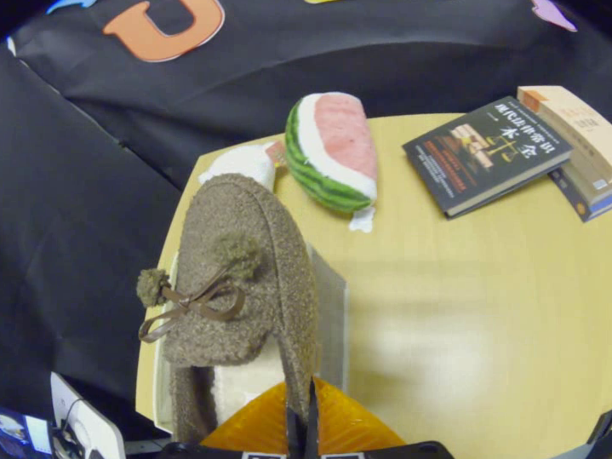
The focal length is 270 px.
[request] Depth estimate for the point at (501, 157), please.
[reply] 34.1 cm.
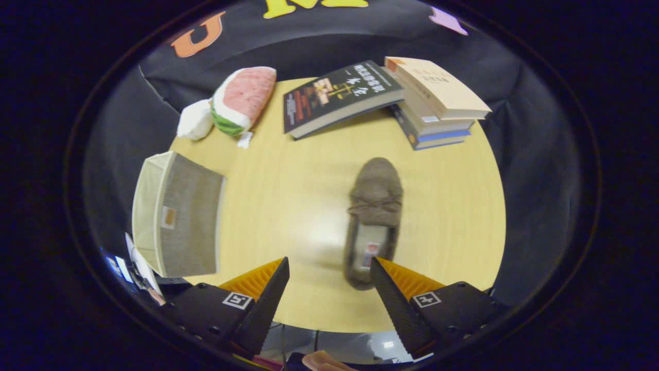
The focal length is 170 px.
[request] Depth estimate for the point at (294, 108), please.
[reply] 33.8 cm.
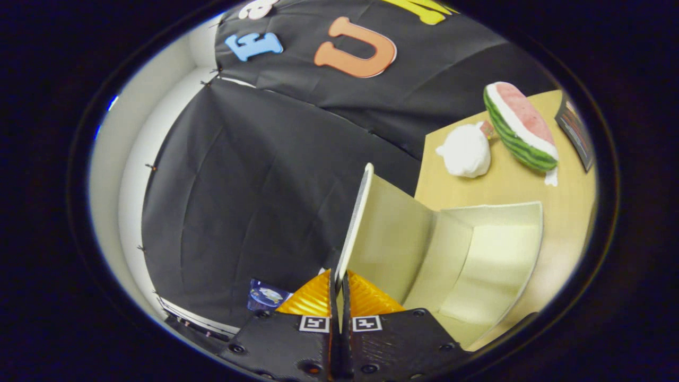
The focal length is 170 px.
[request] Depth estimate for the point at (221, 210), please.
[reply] 73.0 cm.
